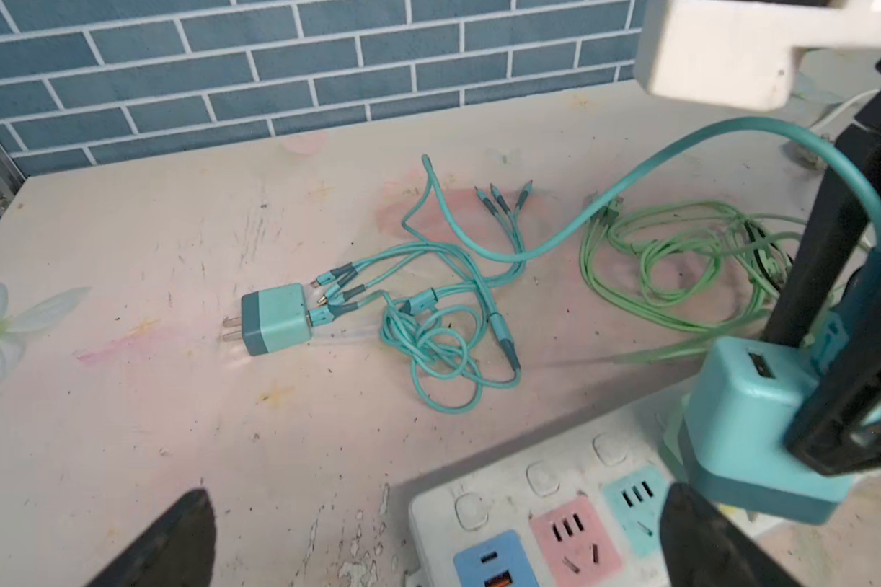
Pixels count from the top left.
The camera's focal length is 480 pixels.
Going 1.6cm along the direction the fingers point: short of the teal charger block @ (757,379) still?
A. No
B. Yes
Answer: B
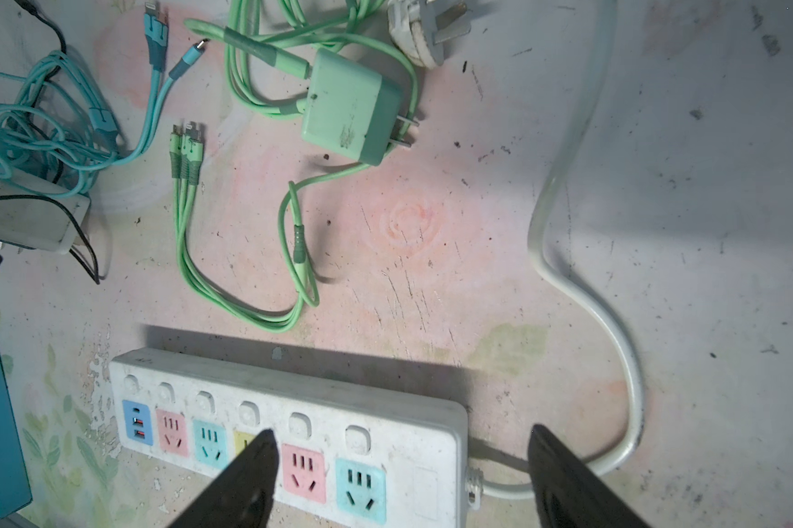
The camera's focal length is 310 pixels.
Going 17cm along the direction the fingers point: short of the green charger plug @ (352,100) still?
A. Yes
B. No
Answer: B
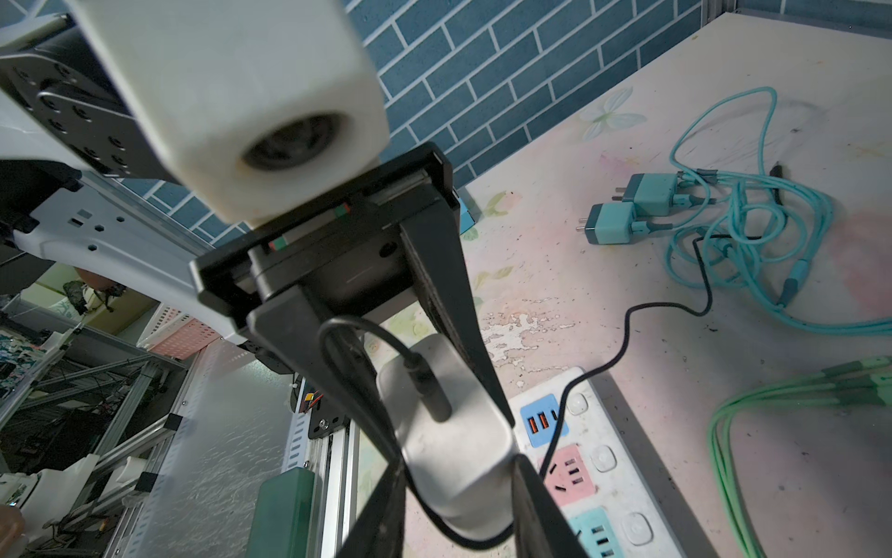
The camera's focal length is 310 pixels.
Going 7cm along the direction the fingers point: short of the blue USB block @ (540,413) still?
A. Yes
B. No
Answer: A
